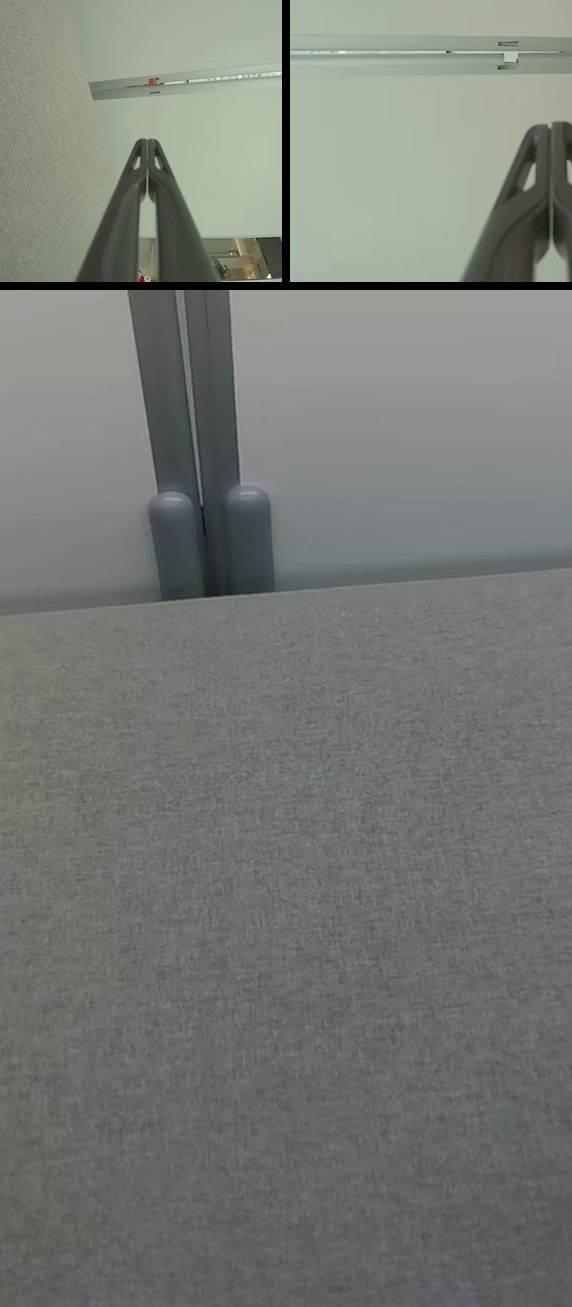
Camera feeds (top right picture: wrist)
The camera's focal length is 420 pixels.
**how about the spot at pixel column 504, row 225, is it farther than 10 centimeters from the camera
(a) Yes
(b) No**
(b) No

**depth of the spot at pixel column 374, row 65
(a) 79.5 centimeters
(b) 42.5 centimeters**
(a) 79.5 centimeters

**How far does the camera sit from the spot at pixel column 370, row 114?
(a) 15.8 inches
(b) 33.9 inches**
(b) 33.9 inches

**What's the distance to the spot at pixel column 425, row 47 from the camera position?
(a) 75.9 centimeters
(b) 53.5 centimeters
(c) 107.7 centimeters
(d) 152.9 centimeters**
(a) 75.9 centimeters

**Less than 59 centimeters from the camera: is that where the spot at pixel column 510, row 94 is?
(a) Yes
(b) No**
(b) No

